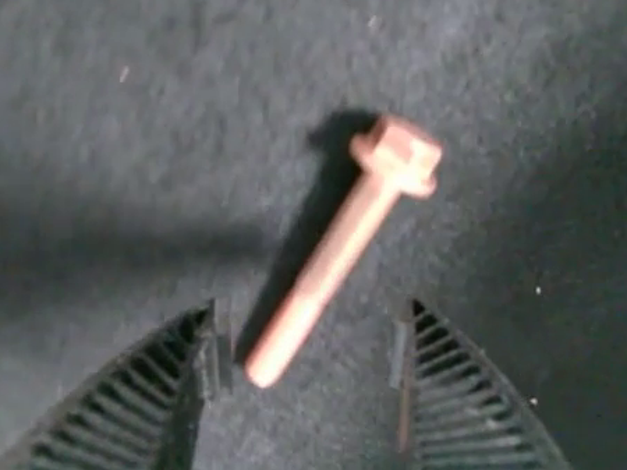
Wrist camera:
Query: Say the depth of the spot at x=428, y=156. Give it in metres.
Result: It's 0.135 m away.
Query: Say the depth of the spot at x=333, y=427. Give it in metres.
Result: It's 0.173 m away.
Query: Say the depth of the spot at x=197, y=310. Give it in metres.
Result: It's 0.126 m away.
Query: Say the depth of the spot at x=32, y=48. Give it in metres.
Result: It's 0.124 m away.
